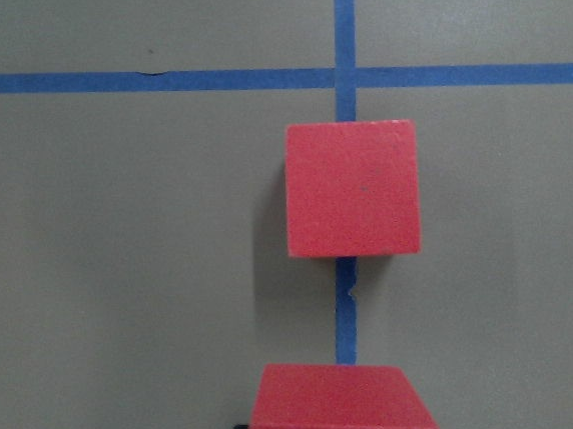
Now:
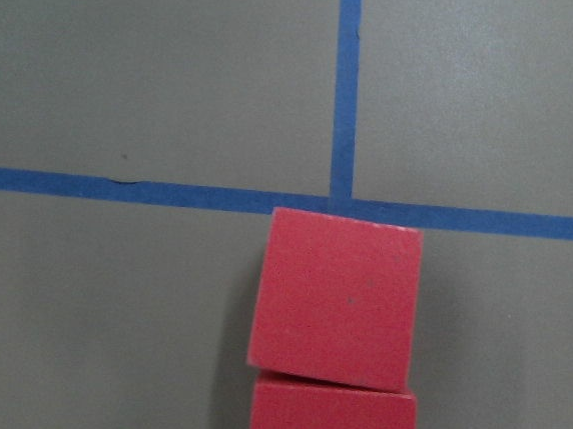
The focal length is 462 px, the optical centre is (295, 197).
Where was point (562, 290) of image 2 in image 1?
[545, 128]
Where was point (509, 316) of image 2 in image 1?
[500, 155]
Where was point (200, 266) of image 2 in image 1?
[229, 139]
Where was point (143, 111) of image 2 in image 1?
[161, 8]
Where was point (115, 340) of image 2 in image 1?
[165, 208]
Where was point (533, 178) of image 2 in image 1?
[516, 32]
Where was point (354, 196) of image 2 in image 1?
[357, 65]
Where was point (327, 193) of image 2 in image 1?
[333, 64]
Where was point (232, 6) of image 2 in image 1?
out of view
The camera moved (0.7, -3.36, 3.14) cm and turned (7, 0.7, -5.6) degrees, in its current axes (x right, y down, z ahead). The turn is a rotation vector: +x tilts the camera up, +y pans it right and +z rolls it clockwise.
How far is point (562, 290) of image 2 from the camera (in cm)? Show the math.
In image 1: (545, 128)
Lens distortion: small
Corrected for the turn = (545, 128) rotated by (-7, -0.7, 5.6) degrees = (539, 209)
Parallax in y = 209 - 290 = -81 px
Pixels from centre = 209 - 197 = 12 px
Depth = (focal length × move down - pixels from centre × move ahead) / parallax = (462 × (-3.36) - 12 × 3.14) / (-81) = (-1552.32 - 37.68) / (-81) = -1590 / (-81) = 19.6 cm
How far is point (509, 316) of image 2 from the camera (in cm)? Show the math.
In image 1: (500, 155)
Lens distortion: small
Corrected for the turn = (500, 155) rotated by (-7, -0.7, 5.6) degrees = (493, 231)
Parallax in y = 231 - 316 = -85 px
Pixels from centre = 231 - 197 = 34 px
Depth = (focal length × move down - pixels from centre × move ahead) / parallax = (462 × (-3.36) - 34 × 3.14) / (-85) = (-1552.32 - 106.76) / (-85) = -1659.08 / (-85) = 19.5 cm
